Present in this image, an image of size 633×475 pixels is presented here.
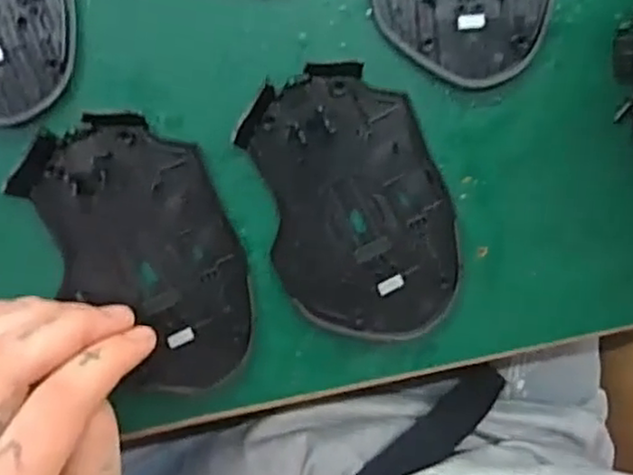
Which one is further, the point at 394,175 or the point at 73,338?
the point at 394,175

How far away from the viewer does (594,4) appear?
10.66 inches

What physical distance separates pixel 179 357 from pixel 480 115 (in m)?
0.158

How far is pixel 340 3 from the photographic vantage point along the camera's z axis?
0.268 metres

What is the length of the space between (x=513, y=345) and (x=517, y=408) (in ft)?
0.513

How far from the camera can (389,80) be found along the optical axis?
0.272 meters

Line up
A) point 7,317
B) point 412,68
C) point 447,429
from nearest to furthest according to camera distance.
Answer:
point 7,317
point 412,68
point 447,429

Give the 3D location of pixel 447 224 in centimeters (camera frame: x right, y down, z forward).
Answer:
(5.4, -0.6, 28.2)

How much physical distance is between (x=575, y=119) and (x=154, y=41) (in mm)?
174

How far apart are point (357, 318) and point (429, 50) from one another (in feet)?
0.371

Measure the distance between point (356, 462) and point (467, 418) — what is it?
74 millimetres

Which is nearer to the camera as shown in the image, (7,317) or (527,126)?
(7,317)

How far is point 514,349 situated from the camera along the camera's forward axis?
30.2 centimetres

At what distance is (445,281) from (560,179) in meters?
0.066

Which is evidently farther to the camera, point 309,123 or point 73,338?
point 309,123

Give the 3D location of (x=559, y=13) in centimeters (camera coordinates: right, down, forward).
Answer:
(9.9, -9.2, 27.1)

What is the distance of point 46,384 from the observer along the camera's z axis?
23.3 cm

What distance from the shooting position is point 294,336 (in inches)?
11.41

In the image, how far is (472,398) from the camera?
1.334 ft

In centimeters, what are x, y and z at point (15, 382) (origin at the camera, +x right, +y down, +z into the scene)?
(-9.5, 4.5, 22.9)

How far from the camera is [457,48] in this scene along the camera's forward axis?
269mm

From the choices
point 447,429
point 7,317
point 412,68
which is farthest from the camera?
point 447,429

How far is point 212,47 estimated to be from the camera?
0.883 ft
